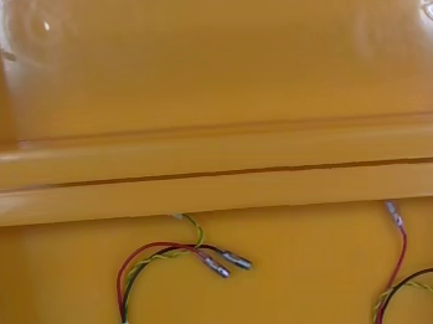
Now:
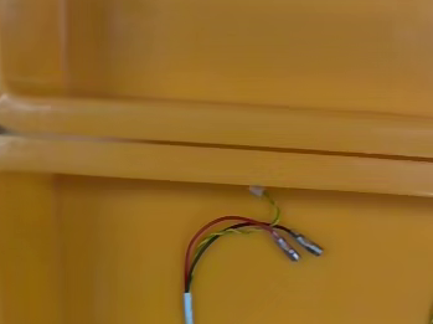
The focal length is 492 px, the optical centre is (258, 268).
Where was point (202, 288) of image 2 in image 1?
[139, 316]
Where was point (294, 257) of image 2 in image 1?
[224, 274]
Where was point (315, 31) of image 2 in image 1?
[208, 50]
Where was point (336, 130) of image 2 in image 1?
[225, 151]
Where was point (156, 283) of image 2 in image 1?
[93, 317]
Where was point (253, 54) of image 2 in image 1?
[150, 80]
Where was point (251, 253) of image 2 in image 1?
[181, 276]
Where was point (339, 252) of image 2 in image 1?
[269, 263]
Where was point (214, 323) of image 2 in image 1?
out of view
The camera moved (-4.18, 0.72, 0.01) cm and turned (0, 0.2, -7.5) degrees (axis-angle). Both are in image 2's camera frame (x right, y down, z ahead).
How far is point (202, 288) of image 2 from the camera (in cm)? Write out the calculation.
Match in image 1: (139, 316)
Lens distortion: small
Without the rotation = (139, 316) rotated by (0, -0.2, 7.5) degrees = (132, 300)
Parallax in x = 132 - 202 = -70 px
Pixels from centre = 132 - 258 = -126 px
Depth = (focal length × move right - pixels from centre × move ahead) / parallax = (492 × (-4.18) - (-126) × 0.01) / (-70) = (-2056.56 - (-1.26)) / (-70) = -2055.3 / (-70) = 29.4 cm
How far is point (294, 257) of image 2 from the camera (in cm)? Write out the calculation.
Match in image 1: (224, 274)
Lens distortion: small
Without the rotation = (224, 274) rotated by (0, -0.2, 7.5) degrees = (222, 269)
Parallax in x = 222 - 294 = -72 px
Pixels from centre = 222 - 258 = -36 px
Depth = (focal length × move right - pixels from centre × move ahead) / parallax = (492 × (-4.18) - (-36) × 0.01) / (-72) = (-2056.56 - (-0.36)) / (-72) = -2056.2 / (-72) = 28.6 cm
